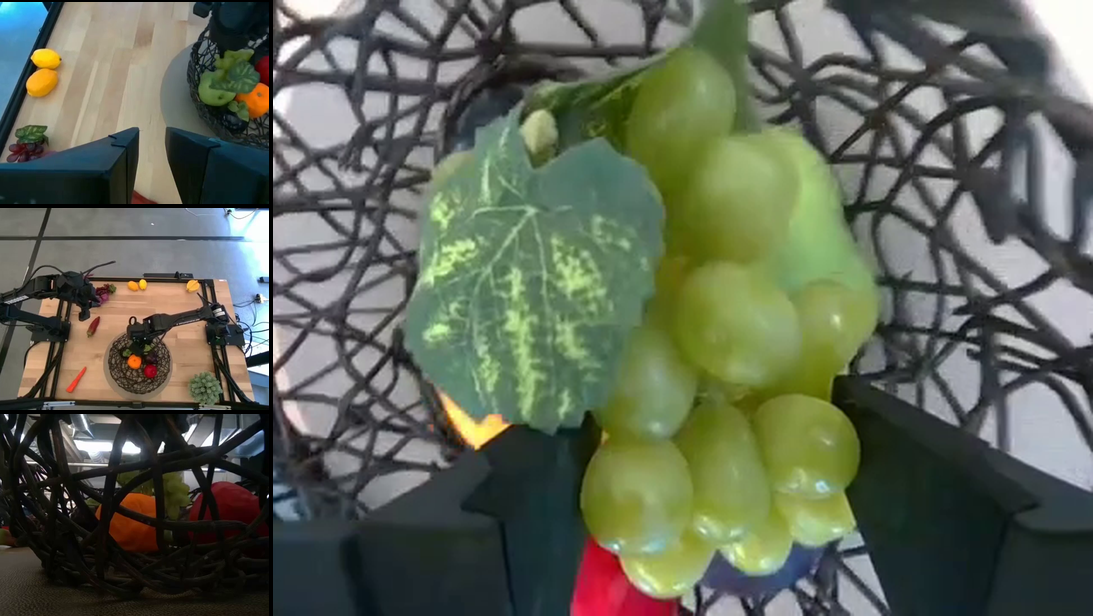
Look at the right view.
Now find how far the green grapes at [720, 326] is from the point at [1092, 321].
0.176 m
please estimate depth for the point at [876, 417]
0.085 m
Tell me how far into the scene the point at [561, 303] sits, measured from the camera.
0.075 m
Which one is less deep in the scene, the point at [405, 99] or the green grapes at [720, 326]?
the green grapes at [720, 326]
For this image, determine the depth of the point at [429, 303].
0.079 m
